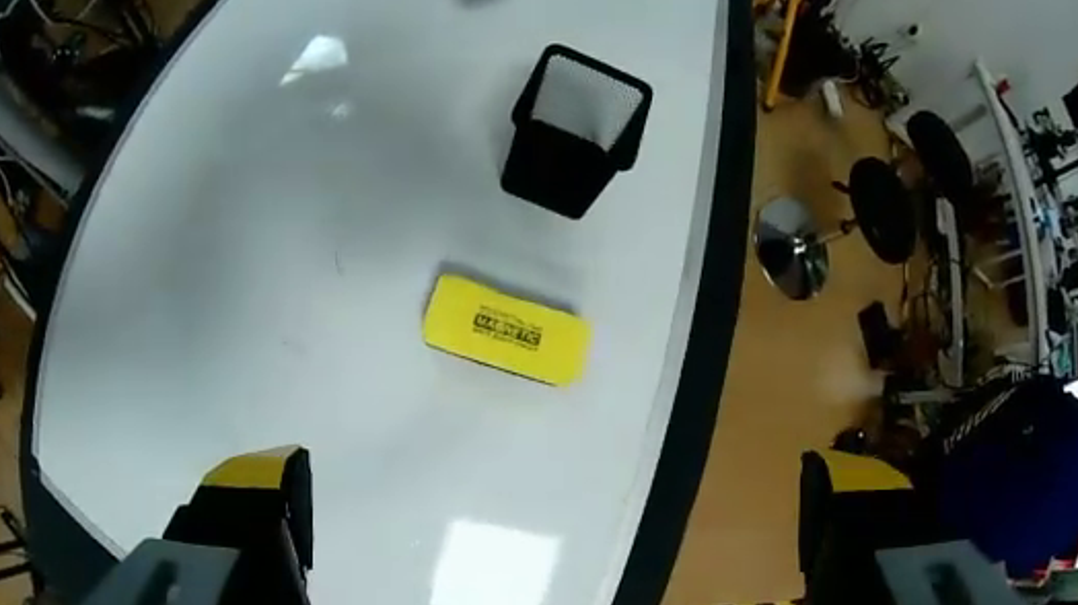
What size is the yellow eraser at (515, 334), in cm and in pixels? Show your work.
True span ≈ 11.0 cm
Edges: (428, 305), (584, 357)
Span in the image = √((584 - 428)² + (357 - 305)²) = 164 px
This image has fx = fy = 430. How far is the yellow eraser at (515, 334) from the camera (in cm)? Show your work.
Distance from the camera = focal length · true span / span in the image = 430 · 11.0 / 164 = 28.8 cm
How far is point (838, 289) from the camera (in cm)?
142.4
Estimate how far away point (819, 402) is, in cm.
127.5
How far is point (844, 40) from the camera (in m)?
1.863
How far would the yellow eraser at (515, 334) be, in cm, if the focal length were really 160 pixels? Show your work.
Distance from the camera = focal length · true span / span in the image = 160 · 11.0 / 164 = 10.7 cm
